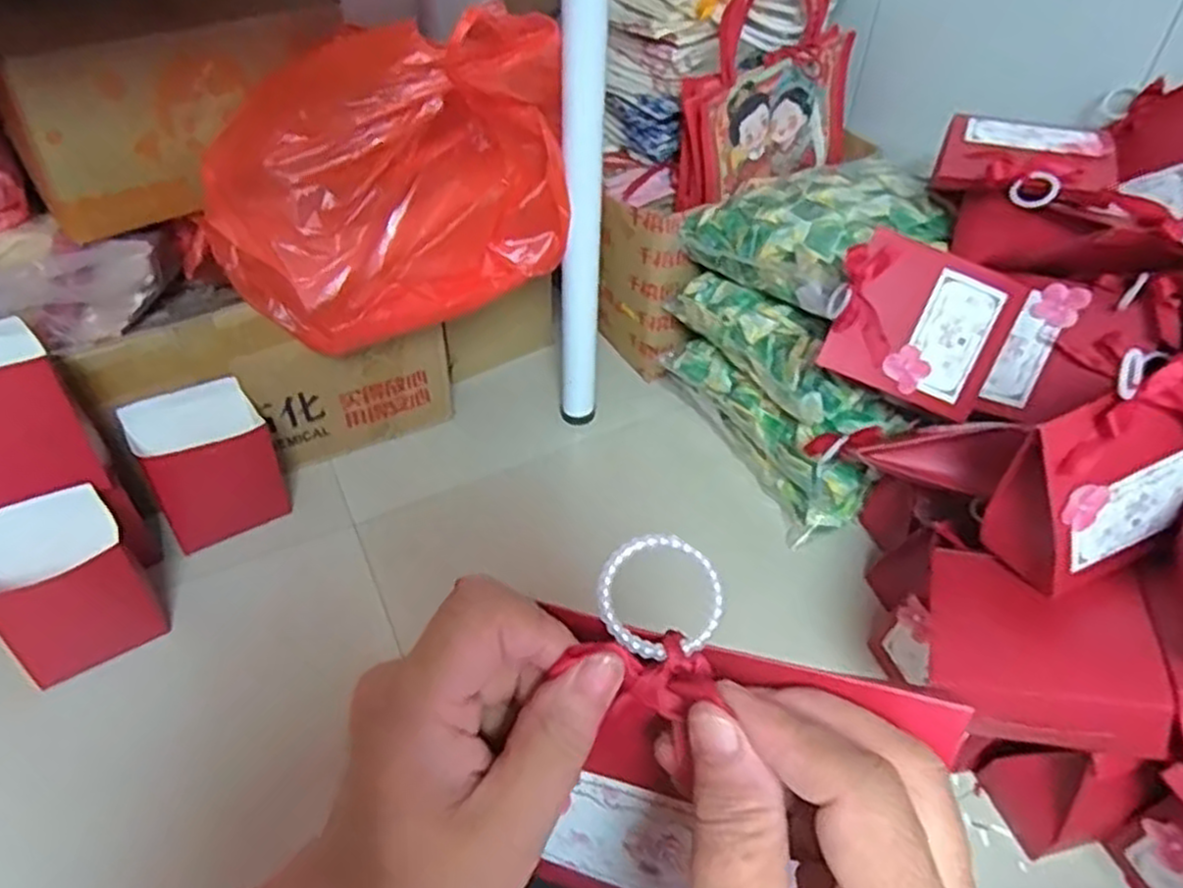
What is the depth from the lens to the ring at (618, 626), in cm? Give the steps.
Opposite edges: (660, 533), (660, 661)
Actual size across the view ≈ 3.8 cm
Apparent size = 661 - 533 = 128 px
Focal length ≈ 760 px
Depth = focal length × actual size / apparent size = 760 × 3.8 / 128 = 22.6 cm
